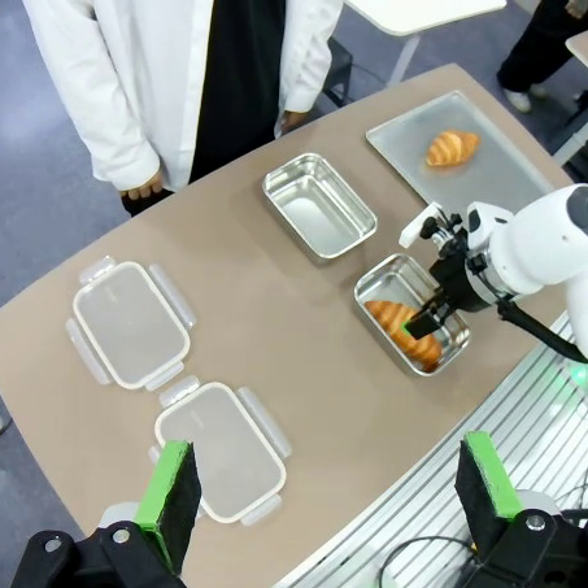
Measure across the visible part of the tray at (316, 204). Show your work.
Actual size ≈ 18.3 cm
Edges: (283, 164), (351, 247)
Size in pixels = sqrt((351 - 283)^2 + (247 - 164)^2) = 107 px
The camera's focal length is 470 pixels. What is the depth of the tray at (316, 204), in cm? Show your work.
Distance from the camera = focal length * actual size / size in pixels = 470 * 18.3 / 107 = 80.4 cm
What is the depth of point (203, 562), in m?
0.596
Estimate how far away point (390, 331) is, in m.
0.729
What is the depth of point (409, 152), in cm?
89.4
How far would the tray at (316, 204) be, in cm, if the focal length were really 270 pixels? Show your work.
Distance from the camera = focal length * actual size / size in pixels = 270 * 18.3 / 107 = 46.2 cm
